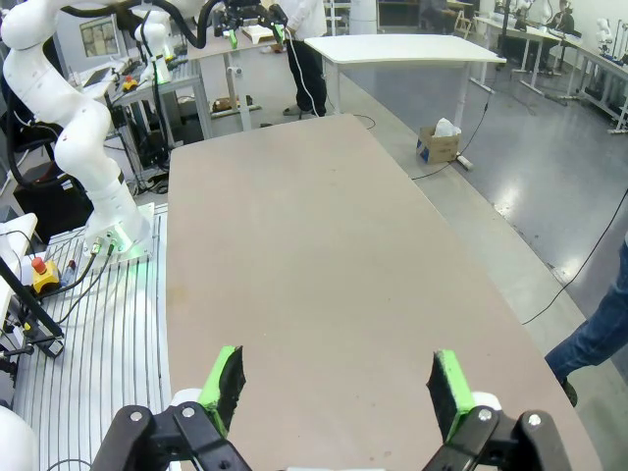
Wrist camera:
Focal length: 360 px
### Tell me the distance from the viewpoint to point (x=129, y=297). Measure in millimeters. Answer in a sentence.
From the viewpoint of this photo, point (x=129, y=297) is 809 mm away.

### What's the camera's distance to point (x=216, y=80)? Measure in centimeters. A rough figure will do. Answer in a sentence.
Along the camera's viewing axis, point (x=216, y=80) is 332 cm out.

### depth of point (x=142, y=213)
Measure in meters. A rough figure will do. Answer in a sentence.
In this image, the depth of point (x=142, y=213) is roughly 1.01 m.

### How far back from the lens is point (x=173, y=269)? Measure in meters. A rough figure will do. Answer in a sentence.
In this image, the depth of point (x=173, y=269) is roughly 0.68 m.

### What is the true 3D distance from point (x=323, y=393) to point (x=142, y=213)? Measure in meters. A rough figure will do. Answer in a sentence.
Measured point to point, point (x=323, y=393) and point (x=142, y=213) are 0.82 m apart.

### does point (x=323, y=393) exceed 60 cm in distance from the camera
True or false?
false

